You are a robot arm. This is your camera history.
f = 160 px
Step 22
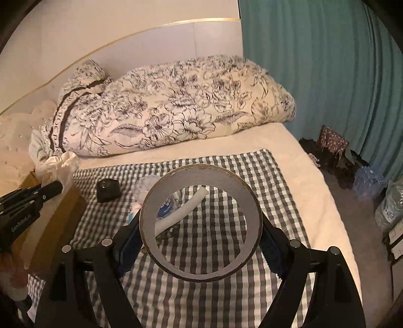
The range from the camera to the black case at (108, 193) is 35.1 centimeters.
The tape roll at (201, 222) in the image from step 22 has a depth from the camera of 29.2 centimeters.
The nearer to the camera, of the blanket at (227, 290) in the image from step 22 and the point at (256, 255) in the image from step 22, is the blanket at (227, 290) in the image from step 22.
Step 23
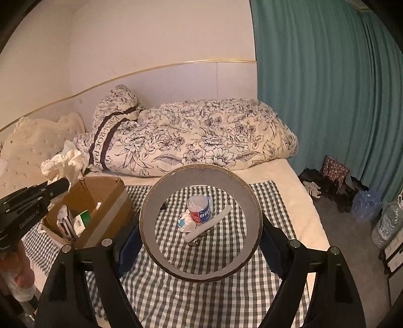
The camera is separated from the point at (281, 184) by 56.3 centimeters.
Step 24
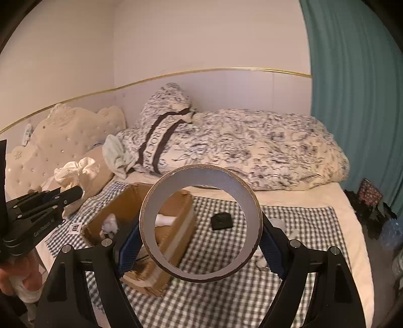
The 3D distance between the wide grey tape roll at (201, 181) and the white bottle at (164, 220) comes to 41.6 centimeters.
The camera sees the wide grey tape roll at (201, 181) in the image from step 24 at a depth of 12.1 centimeters.
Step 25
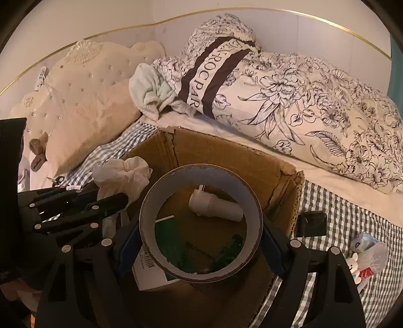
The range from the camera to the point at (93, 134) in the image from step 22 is 46.5 centimeters.
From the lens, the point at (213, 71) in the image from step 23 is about 108.8 centimeters away.
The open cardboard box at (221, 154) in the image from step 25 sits 21.8 centimeters from the camera.
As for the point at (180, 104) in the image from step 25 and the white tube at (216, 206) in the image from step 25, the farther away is the point at (180, 104) in the image from step 25.
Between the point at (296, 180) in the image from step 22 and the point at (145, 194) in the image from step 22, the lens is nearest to the point at (145, 194) in the image from step 22.
